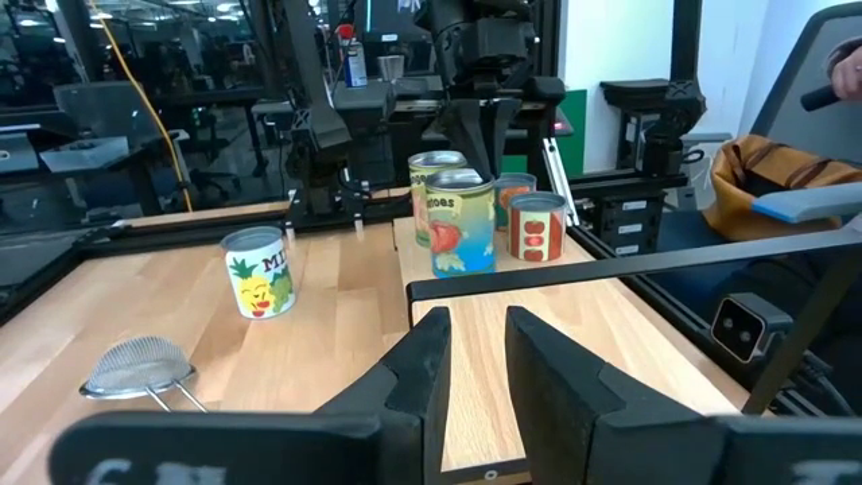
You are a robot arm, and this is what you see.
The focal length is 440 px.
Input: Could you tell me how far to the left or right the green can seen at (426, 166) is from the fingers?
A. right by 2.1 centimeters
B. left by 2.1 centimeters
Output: B
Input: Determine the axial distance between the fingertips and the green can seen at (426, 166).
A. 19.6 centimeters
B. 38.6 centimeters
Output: B
